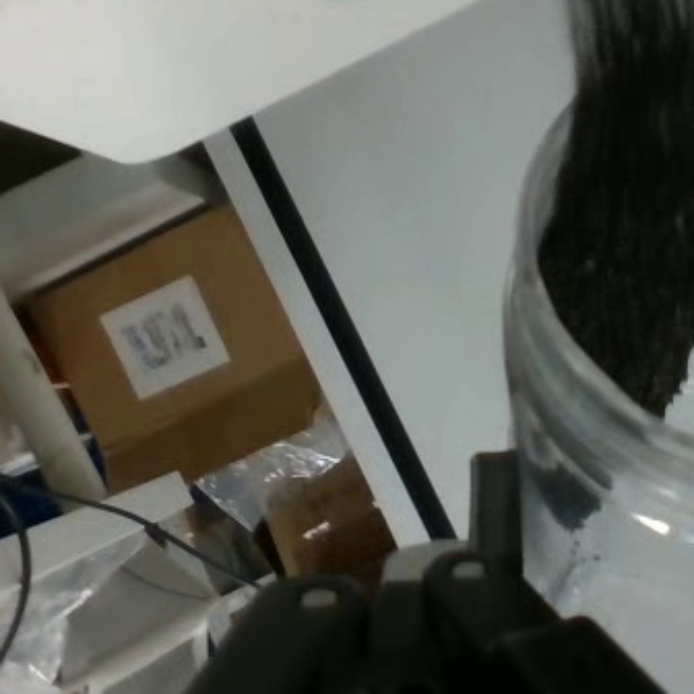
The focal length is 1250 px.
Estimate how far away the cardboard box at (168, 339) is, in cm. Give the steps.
Actual size ≈ 23.3 cm
Opposite edges: (126, 253), (228, 461)
Apparent size = √((228 − 126)² + (461 − 253)²) = 232 px
Distance = focal length × actual size ÷ apparent size = 1250 × 23.3 ÷ 232 = 125.5 cm
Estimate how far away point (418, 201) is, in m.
1.058
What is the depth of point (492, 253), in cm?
105.0
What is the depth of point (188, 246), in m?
1.256
